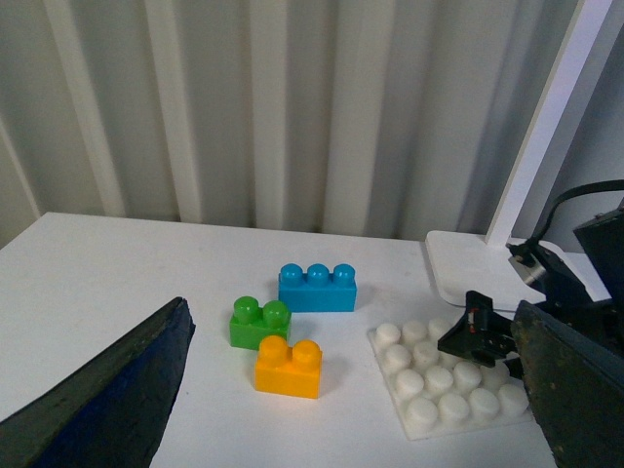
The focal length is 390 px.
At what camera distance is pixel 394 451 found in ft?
1.16

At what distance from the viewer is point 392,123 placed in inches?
23.91

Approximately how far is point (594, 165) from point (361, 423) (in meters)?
0.55

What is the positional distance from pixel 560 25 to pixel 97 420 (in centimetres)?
68.5

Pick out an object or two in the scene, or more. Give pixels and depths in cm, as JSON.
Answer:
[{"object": "ribbed grey backdrop", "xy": [293, 108], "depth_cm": 59.8}]

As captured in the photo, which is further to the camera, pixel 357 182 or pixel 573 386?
pixel 357 182

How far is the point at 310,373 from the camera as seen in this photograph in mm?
373

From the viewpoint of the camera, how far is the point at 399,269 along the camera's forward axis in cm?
59.2

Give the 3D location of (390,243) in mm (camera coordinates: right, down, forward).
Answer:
(134, 6, 654)

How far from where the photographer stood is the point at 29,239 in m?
0.60

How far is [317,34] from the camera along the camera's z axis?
552 millimetres

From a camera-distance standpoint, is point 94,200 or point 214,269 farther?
point 94,200

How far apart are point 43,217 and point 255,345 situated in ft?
1.52

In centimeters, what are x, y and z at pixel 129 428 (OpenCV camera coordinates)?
(-3.5, 3.6, 7.4)

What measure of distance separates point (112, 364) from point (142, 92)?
2.083 feet

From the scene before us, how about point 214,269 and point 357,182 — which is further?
point 357,182

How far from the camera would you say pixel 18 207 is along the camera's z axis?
716mm

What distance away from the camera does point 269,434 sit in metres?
0.36
